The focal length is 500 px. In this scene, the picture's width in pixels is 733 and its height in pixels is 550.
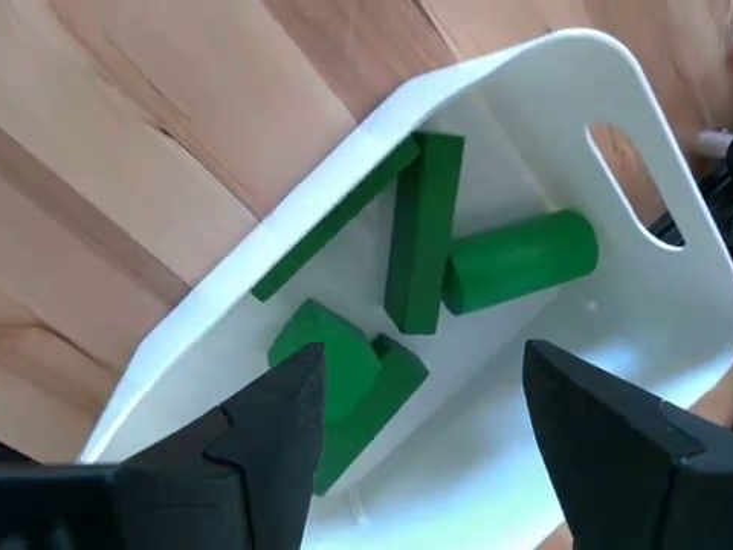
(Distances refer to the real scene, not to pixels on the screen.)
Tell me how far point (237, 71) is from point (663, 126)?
0.132 m

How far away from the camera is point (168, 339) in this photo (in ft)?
0.519

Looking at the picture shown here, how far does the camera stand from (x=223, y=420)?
0.231ft

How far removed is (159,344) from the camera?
0.532 feet

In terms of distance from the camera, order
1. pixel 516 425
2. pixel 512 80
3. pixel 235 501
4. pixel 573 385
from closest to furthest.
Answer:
pixel 235 501 < pixel 573 385 < pixel 512 80 < pixel 516 425

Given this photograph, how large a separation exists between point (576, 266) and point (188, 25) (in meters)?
0.166

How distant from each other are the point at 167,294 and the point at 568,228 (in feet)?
0.522

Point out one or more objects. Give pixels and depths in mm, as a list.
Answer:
- white tub (619,113): 134 mm

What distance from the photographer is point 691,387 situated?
0.174m

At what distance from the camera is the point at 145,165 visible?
17.2 cm

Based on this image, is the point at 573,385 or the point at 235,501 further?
the point at 573,385

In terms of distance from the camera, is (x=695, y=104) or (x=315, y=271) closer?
(x=315, y=271)

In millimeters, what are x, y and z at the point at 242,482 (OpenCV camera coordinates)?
(-15, 25, 60)

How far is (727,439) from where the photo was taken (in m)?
0.062

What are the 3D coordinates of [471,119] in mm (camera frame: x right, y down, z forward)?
(41, -61, 193)

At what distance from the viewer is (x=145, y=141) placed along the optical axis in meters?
0.169

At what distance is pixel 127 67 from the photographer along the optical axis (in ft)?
0.526

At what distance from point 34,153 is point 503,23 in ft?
0.561
